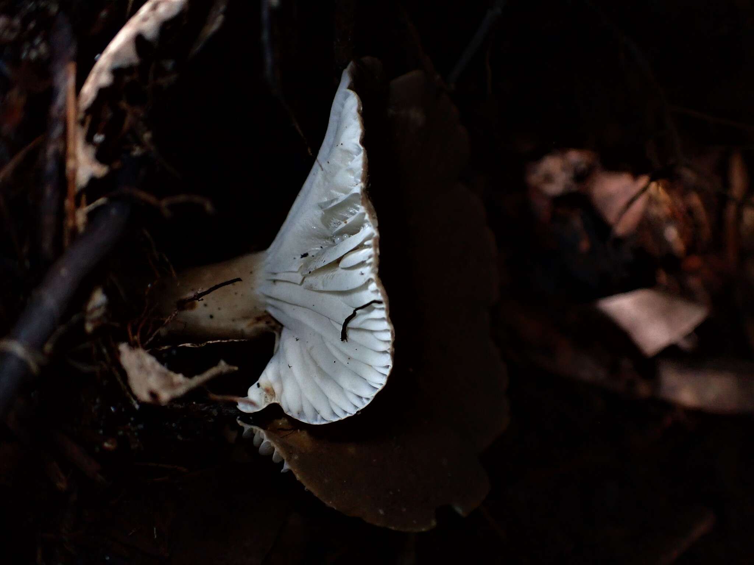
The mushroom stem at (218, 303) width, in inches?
About 0.5 in.
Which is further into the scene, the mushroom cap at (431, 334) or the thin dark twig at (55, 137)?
The mushroom cap.
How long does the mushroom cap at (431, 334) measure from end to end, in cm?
About 7.9 cm.
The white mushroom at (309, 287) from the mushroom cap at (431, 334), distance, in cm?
About 3.2 cm.
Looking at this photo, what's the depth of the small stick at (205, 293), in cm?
About 9.8 cm.
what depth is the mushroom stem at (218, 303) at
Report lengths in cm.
About 9.9 cm.
